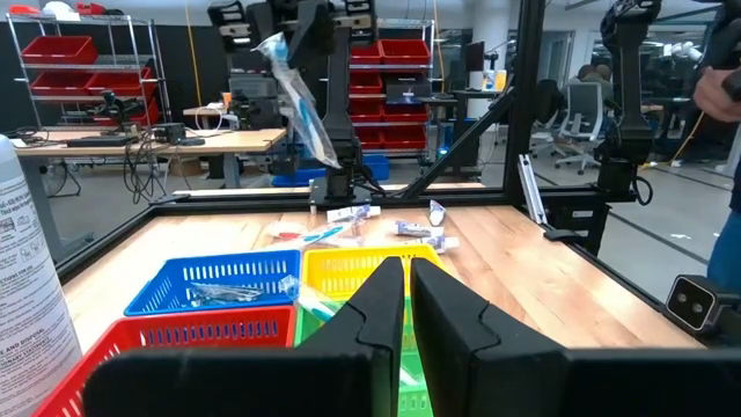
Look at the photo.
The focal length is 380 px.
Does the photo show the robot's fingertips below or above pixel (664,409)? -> The robot's fingertips appear above pixel (664,409) in the photo.
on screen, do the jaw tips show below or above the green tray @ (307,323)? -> In the camera image, the jaw tips are above the green tray @ (307,323).
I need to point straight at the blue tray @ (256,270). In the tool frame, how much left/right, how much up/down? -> It's 0.144m left and 0.151m down.
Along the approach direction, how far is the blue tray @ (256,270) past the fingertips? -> 0.281m ahead.
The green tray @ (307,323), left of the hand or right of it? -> The answer is left.
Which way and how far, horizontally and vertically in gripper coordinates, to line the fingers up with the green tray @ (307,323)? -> It's 0.068m left and 0.144m down.
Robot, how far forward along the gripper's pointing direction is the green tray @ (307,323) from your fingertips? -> Looks like 0.174m.
